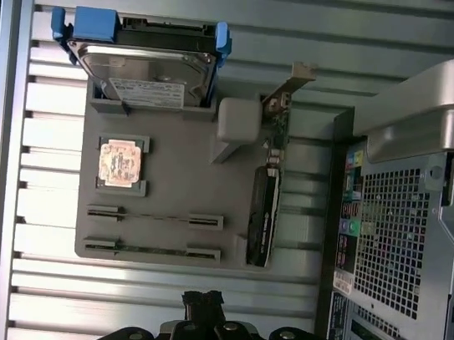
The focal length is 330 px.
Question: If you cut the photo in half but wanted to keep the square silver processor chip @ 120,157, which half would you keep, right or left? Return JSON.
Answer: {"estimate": "left"}

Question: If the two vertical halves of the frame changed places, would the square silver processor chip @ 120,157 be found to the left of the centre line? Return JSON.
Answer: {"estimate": "no"}

